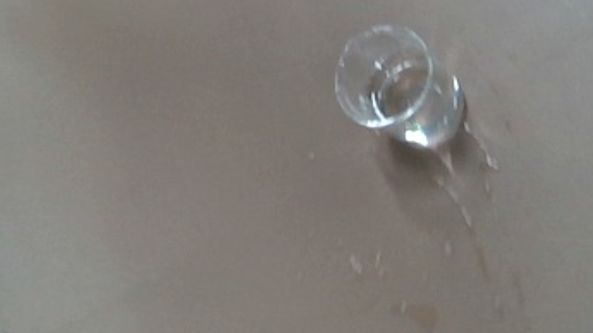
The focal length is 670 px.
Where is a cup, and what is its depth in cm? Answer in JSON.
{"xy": [394, 86], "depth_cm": 36.3}
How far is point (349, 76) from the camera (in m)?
0.38
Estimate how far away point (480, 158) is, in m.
0.33
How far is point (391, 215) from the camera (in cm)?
34.8
